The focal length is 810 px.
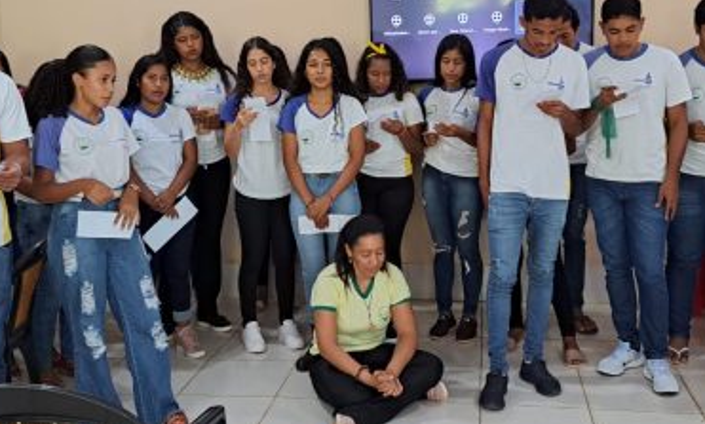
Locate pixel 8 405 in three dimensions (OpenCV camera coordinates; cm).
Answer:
(-65, 37, 155)

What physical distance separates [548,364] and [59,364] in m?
2.25

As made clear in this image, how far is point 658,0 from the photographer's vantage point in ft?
14.2

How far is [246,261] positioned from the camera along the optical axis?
13.1ft

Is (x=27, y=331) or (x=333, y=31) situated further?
(x=333, y=31)

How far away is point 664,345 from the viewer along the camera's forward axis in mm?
3466

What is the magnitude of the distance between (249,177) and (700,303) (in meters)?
2.37

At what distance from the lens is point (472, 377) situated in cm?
363

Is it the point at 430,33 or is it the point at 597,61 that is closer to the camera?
the point at 597,61

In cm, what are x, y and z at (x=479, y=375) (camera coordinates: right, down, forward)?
(57, 73, 365)

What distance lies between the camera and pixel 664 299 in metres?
3.43

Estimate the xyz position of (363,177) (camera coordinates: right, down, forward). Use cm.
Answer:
(6, -18, 413)

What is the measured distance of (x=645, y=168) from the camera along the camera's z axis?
127 inches

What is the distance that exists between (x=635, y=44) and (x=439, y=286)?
1.62 metres

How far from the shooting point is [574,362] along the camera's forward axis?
370 centimetres

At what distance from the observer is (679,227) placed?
3.54m

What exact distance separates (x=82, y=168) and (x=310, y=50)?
127cm

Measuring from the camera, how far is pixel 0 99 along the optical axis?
2603 mm

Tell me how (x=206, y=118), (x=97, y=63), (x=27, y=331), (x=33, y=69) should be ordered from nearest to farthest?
(x=97, y=63), (x=27, y=331), (x=206, y=118), (x=33, y=69)

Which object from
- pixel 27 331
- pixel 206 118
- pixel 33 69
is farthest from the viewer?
pixel 33 69

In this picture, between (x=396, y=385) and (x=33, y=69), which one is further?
(x=33, y=69)

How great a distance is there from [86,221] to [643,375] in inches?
94.8

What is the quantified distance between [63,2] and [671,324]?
3777 mm
